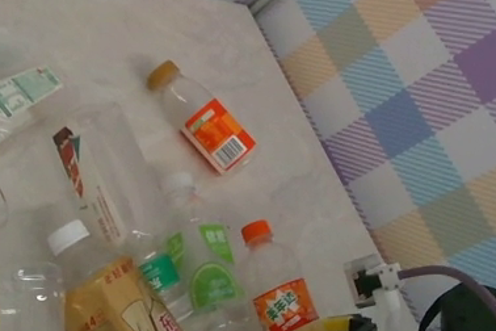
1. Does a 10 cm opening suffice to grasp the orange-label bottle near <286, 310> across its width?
yes
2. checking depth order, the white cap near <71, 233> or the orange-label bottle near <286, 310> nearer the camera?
the white cap
